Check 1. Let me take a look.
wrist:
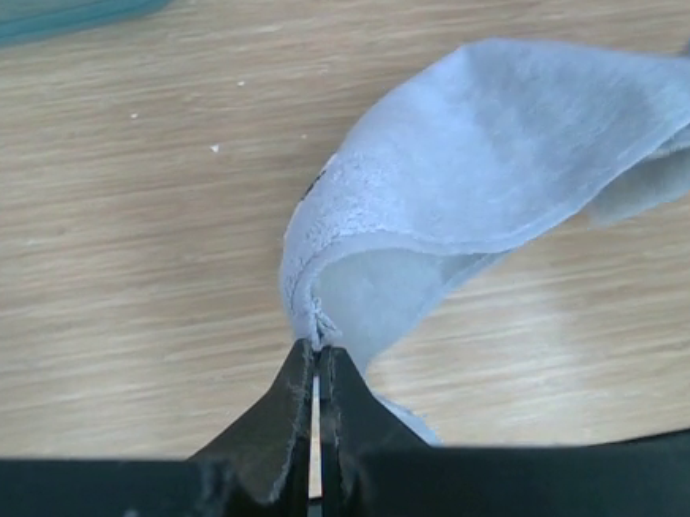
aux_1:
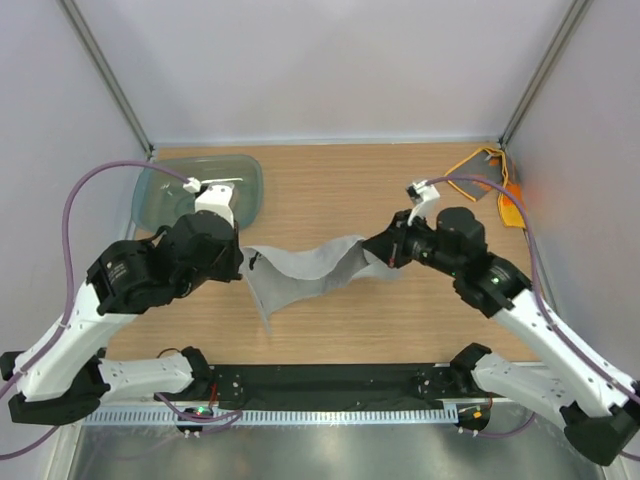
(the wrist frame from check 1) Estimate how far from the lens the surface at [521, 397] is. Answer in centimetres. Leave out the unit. 47.1
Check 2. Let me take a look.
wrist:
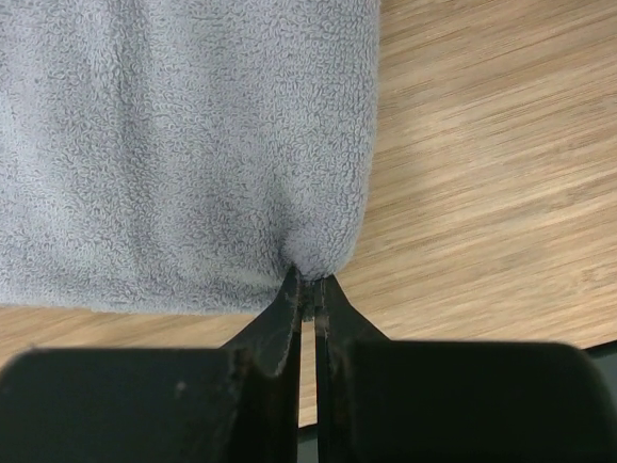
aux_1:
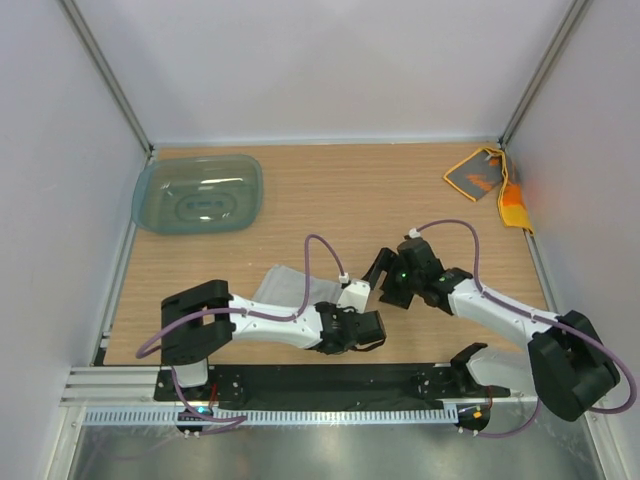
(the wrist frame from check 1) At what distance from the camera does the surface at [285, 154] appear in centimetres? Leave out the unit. 46.5
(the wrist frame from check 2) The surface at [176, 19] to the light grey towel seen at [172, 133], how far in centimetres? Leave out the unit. 3.2
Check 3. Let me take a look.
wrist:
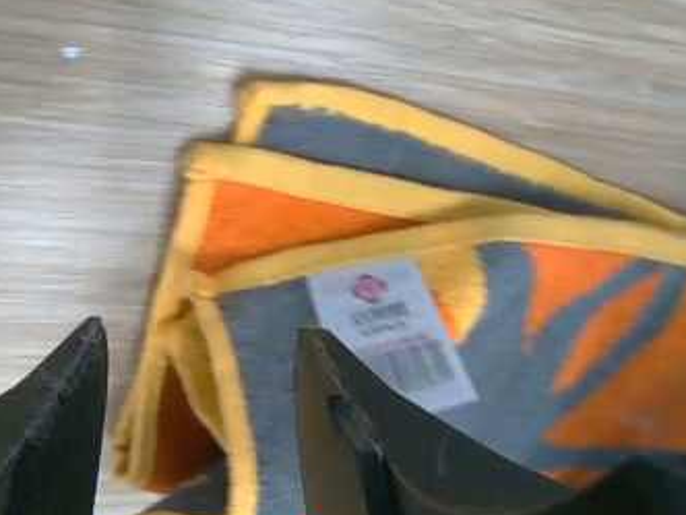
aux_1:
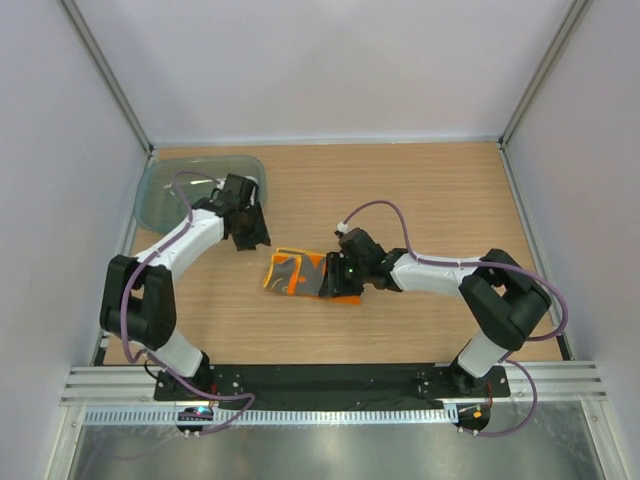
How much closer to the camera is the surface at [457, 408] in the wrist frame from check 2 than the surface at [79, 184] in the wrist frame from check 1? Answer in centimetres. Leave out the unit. 41.9
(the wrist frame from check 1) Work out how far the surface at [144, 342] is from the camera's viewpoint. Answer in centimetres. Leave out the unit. 44.7
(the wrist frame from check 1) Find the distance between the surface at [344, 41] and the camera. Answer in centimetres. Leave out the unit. 47.5
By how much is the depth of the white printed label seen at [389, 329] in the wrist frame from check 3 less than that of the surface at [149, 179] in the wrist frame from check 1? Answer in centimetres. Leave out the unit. 23.3
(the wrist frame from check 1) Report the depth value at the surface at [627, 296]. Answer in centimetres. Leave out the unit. 48.4
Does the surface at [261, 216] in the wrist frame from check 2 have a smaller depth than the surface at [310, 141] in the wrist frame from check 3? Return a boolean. True
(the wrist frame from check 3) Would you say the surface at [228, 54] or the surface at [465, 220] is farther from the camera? surface at [465, 220]
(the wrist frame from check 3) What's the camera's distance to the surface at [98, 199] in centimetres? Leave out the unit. 20.4
